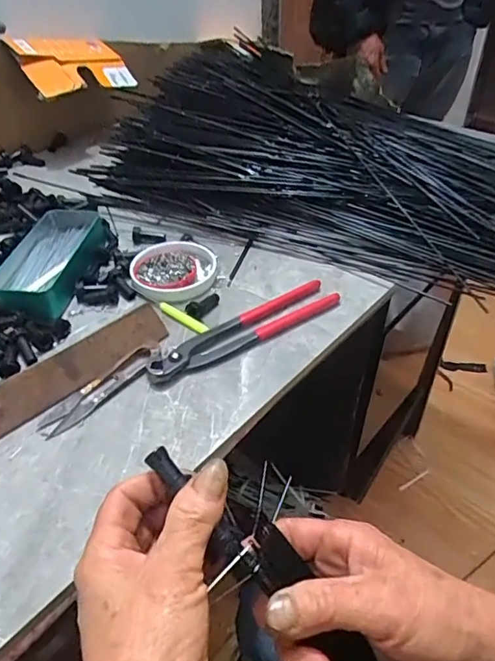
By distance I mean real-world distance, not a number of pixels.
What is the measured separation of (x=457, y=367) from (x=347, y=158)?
1079 mm

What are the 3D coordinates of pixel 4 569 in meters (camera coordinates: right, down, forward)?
(-0.153, 0.150, 0.320)

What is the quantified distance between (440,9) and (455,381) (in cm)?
105.1

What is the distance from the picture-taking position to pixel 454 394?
1.451 m

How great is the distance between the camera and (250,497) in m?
1.160

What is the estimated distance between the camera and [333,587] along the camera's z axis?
250 mm

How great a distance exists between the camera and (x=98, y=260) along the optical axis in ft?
1.899

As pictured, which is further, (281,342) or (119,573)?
(281,342)

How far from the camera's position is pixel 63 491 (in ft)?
1.184

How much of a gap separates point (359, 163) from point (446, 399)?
986 mm

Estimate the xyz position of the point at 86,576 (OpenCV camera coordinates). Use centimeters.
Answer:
(-7.3, 11.2, 23.3)

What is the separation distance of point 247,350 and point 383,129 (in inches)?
15.57

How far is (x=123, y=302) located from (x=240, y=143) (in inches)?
11.90

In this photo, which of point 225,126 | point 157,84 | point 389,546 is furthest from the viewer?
point 157,84

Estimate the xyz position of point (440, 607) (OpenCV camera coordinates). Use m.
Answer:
(0.092, 0.132, 0.243)

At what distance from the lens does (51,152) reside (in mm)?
852

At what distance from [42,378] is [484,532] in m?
1.102

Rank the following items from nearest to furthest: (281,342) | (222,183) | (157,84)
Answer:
1. (281,342)
2. (222,183)
3. (157,84)

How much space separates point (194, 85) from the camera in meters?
0.763

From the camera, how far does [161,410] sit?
16.26 inches

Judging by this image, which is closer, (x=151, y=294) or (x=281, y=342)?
(x=281, y=342)

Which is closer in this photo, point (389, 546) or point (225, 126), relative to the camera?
point (389, 546)

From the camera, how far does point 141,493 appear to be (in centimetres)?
27.7
